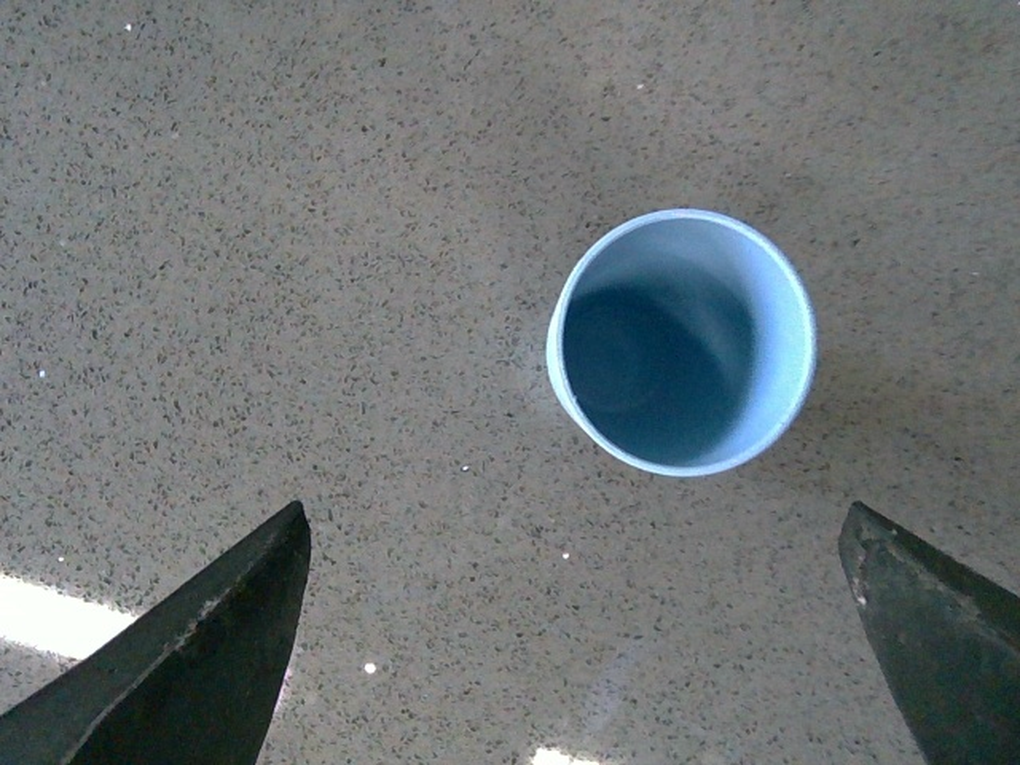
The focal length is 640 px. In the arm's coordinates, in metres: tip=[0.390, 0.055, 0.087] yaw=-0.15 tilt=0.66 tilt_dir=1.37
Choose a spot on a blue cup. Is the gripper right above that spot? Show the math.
Blue cup: pixel (681, 343)
Going straight down, the gripper lands at: (505, 496)
Gap right in the picture ≈ 0.072 m
Gap up in the picture ≈ 0.066 m
Picture right, in the arm's axes = (cos(yaw), sin(yaw)) = (cos(-0.15), sin(-0.15)) = (0.989, -0.149)
Picture up, in the arm's axes = (-sin(yaw), cos(yaw)) = (0.149, 0.989)
Move = gap right × picture right + gap up × picture up = 0.072 × (0.989, -0.149) + 0.066 × (0.149, 0.989) = (0.081, 0.055) m
Target = tip + move = (0.390, 0.055) + (0.081, 0.055) = (0.471, 0.110) m
Distance to move = √(0.081² + 0.055²) = 0.098 m
Lined up (within 0.02 m)? 0.098 ≥ 0.02, so no
